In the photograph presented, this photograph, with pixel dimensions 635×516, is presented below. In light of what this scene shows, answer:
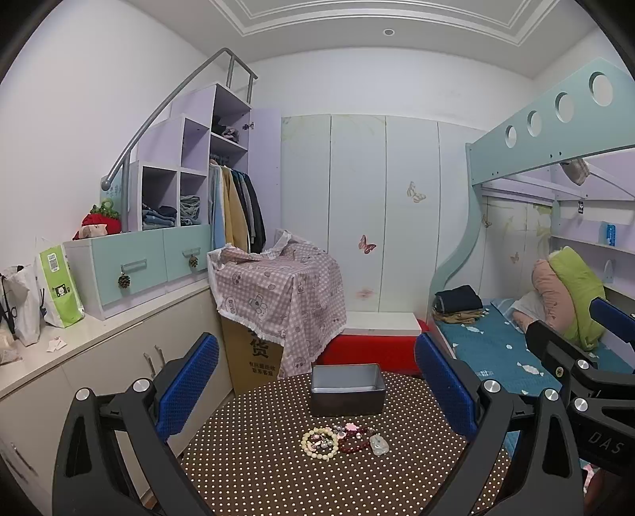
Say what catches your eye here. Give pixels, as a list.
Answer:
- table [277, 488]
- box [348, 388]

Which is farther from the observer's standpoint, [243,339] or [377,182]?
[377,182]

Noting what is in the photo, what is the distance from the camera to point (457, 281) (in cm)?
162.3

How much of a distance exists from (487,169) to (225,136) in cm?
172.5

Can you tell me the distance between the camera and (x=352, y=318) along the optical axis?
1.678 meters

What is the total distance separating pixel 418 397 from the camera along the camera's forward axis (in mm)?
450

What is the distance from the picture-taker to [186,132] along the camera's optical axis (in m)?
1.125

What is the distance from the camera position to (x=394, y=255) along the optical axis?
5.592ft

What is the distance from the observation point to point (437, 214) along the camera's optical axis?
1.582 metres

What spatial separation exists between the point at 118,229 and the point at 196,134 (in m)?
0.783

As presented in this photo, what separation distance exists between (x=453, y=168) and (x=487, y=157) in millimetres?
354

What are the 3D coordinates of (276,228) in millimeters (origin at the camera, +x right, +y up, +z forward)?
(-306, 276, 1746)

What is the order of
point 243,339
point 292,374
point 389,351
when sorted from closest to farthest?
point 292,374
point 243,339
point 389,351

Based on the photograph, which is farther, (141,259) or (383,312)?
(383,312)

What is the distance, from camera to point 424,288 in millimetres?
1700

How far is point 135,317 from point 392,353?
1420 millimetres

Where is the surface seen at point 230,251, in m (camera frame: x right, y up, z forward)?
(-0.451, 0.076, 1.211)

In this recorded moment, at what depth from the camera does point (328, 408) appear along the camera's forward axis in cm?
41.4
